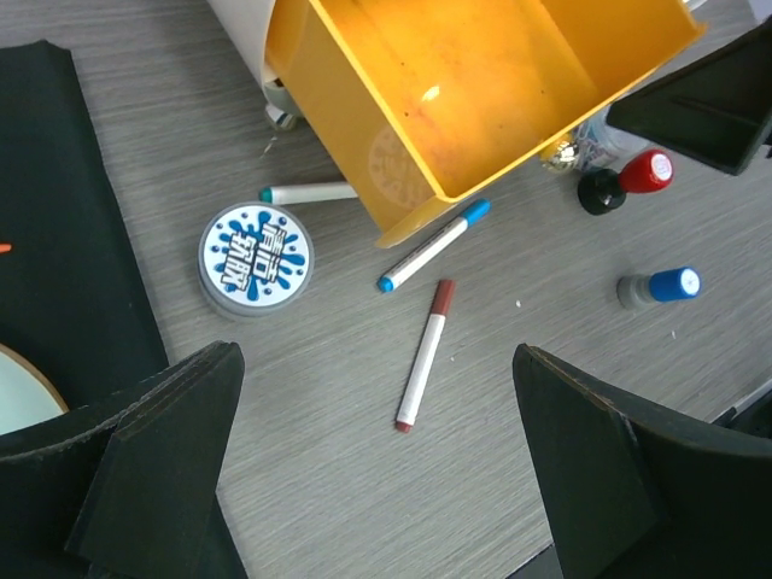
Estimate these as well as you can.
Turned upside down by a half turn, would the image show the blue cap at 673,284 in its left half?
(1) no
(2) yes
2
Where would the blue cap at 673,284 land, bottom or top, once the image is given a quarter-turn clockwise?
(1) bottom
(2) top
1
